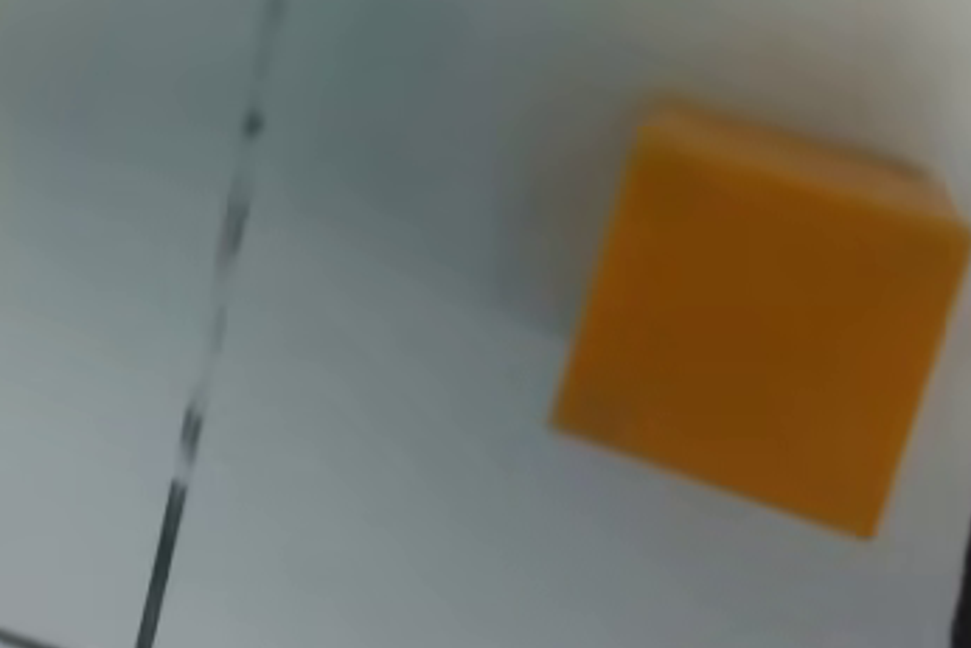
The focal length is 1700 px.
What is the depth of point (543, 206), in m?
0.25
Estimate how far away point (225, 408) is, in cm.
26.6
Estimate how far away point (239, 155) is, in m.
0.26
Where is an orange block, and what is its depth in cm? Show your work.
Pixel: (781, 270)
Edge pixels: (605, 259), (930, 367)
Apparent size = √((930 - 605)² + (367 - 259)²) = 342 px
Actual size ≈ 3.9 cm
Depth = focal length × actual size / apparent size = 1700 × 3.9 / 342 = 19.4 cm
